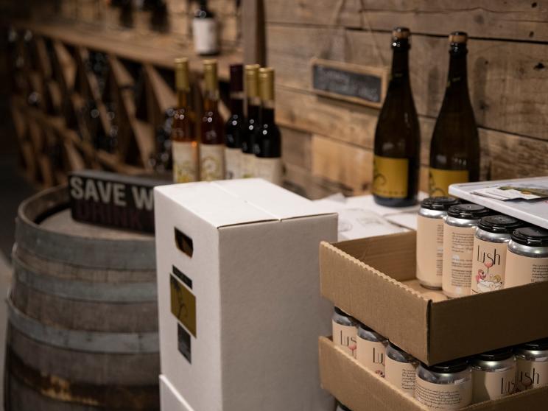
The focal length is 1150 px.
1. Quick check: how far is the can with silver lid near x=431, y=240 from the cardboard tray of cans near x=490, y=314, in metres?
0.209 metres.
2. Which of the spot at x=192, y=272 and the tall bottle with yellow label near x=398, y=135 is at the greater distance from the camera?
The tall bottle with yellow label near x=398, y=135.
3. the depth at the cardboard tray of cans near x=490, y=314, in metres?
1.394 metres.
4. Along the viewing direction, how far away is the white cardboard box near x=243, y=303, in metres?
1.600 metres.
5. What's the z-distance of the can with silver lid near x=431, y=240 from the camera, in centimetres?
157.3 centimetres.
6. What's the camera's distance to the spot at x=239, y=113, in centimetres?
209.0 centimetres.
